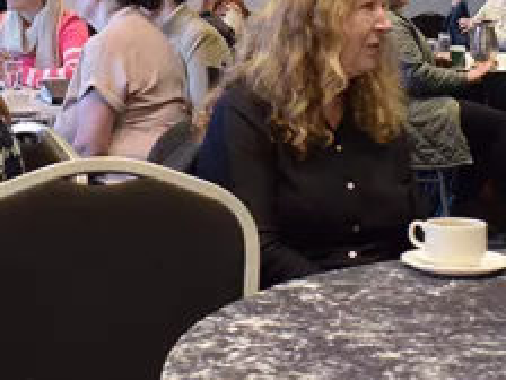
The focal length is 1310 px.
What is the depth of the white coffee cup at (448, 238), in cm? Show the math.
Opposite edges: (408, 236), (487, 236)
Real size ≈ 9.3 cm
Size in pixels = 487 - 408 = 79 px
Distance = focal length * real size / size in pixels = 1310 * 9.3 / 79 = 154.2 cm
